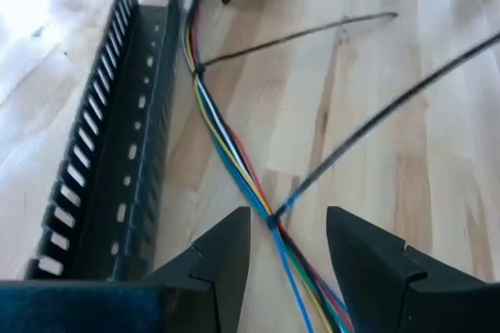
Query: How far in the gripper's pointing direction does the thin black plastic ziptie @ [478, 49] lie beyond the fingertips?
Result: Roughly 27.4 centimetres
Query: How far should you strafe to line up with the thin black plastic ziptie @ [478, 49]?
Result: Right: 24.2 centimetres
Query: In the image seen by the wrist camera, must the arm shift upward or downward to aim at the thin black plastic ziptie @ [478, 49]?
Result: Up
